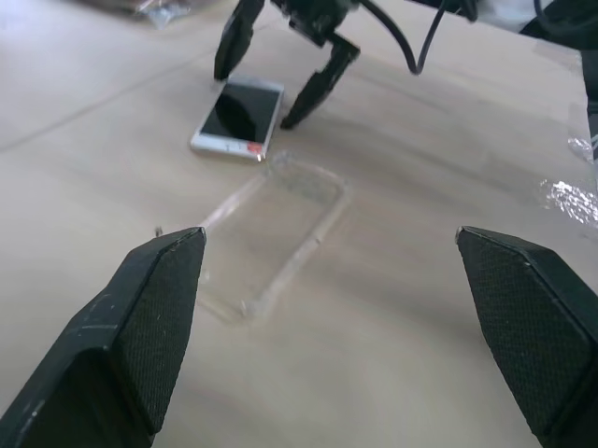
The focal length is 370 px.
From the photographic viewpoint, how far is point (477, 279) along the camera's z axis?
0.089 m

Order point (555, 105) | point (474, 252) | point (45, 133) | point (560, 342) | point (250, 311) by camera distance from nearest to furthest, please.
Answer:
1. point (560, 342)
2. point (474, 252)
3. point (250, 311)
4. point (45, 133)
5. point (555, 105)

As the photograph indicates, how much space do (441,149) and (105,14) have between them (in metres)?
0.377

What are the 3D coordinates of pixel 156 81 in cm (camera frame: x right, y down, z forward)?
(-12.2, -12.3, 31.1)

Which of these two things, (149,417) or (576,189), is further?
(576,189)

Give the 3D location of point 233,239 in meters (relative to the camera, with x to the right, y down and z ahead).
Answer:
(-0.038, 0.008, 0.210)

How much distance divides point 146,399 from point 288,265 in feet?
0.465

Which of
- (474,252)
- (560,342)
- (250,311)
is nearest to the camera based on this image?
(560,342)

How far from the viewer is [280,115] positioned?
12.02 inches

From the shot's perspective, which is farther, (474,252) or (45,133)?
(45,133)

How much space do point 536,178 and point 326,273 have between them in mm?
217

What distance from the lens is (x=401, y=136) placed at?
31.3cm

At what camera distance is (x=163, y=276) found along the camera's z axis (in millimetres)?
72

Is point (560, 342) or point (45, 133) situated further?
point (45, 133)

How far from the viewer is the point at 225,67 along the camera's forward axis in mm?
319

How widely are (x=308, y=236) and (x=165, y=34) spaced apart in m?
0.298

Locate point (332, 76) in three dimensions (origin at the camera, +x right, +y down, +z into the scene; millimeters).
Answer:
(25, -115, 281)

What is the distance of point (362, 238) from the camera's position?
0.737ft

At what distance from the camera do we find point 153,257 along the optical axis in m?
0.072

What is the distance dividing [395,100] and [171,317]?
333 millimetres

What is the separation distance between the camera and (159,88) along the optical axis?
12.01 inches

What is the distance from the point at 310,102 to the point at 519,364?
25.1 cm

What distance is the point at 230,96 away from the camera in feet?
1.019
